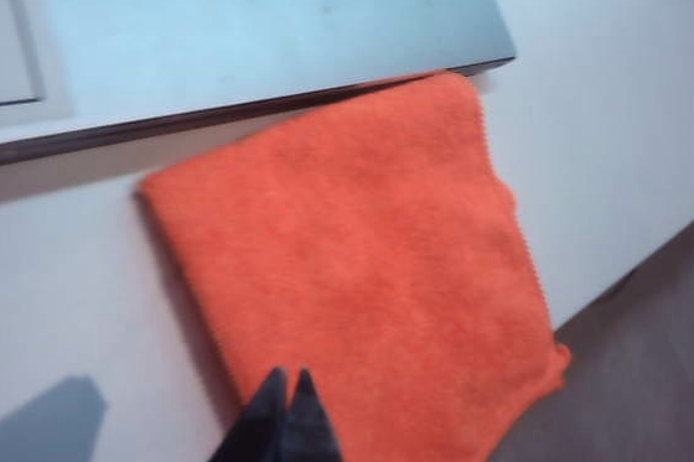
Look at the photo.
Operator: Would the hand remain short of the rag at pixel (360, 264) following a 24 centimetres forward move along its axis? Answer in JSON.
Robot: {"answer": false}
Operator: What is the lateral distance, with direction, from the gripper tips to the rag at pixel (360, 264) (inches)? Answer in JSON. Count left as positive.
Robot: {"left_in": -0.5}
